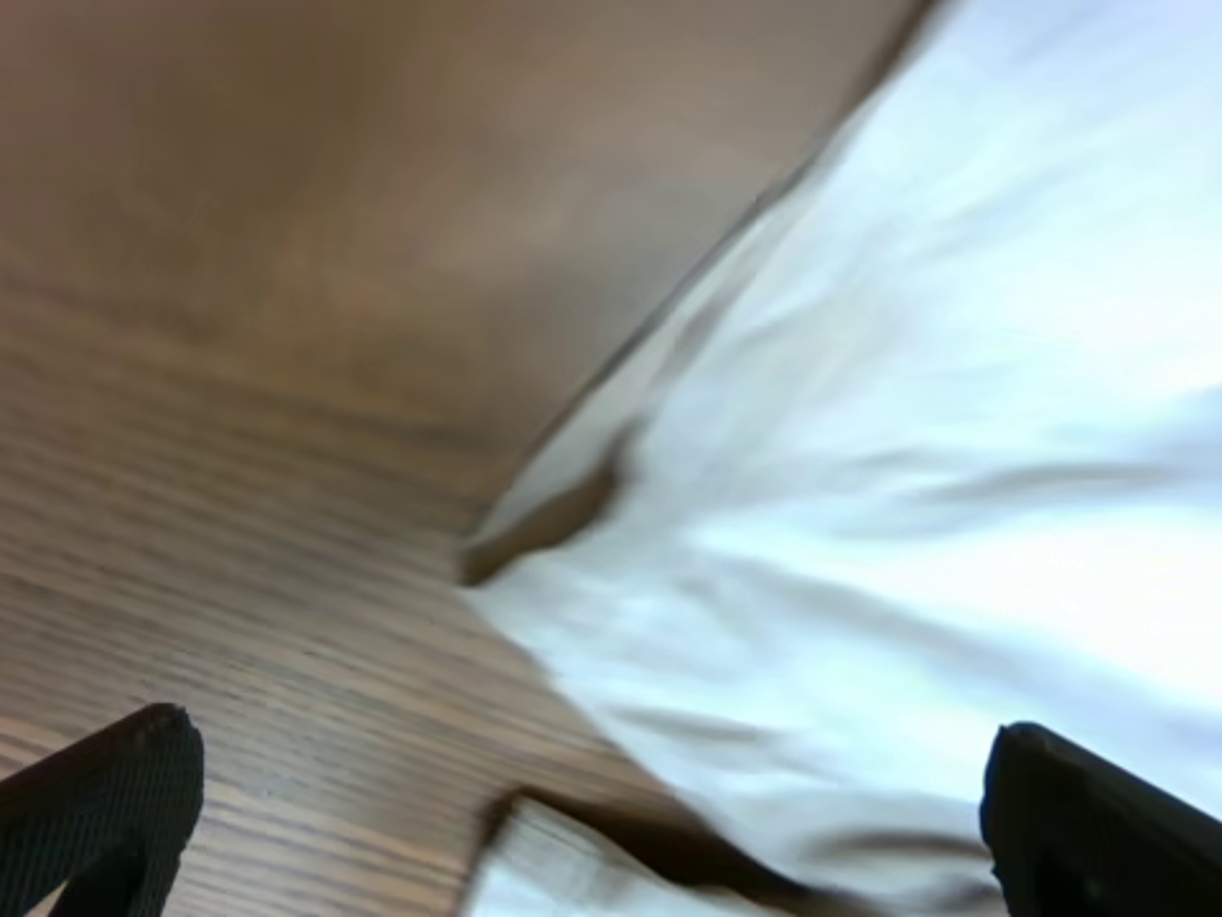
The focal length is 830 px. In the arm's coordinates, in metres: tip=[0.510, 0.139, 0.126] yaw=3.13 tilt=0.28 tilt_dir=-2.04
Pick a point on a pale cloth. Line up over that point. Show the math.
Pale cloth: pixel (1014, 492)
Going straight down, the gripper lands at: (531, 493)
Gap right in the image ≈ 0.136 m
Gap up in the image ≈ -0.002 m
Image right, in the arm's axes = (cos(yaw), sin(yaw)) = (cos(3.13), sin(3.13)) = (-1.000, 0.012)
Image up, in the arm's axes = (-sin(yaw), cos(yaw)) = (-0.012, -1.000)
Move = gap right × image right + gap up × image up = 0.136 × (-1.000, 0.012) + (-0.002) × (-0.012, -1.000) = (-0.136, 0.004) m
New position = tip + move = (0.510, 0.139) + (-0.136, 0.004) = (0.374, 0.143) m
Length of the move = √((-0.136)² + 0.004²) = 0.136 m
Lined up to begin with (within 0.02 m)? 0.136 ≥ 0.02, so no
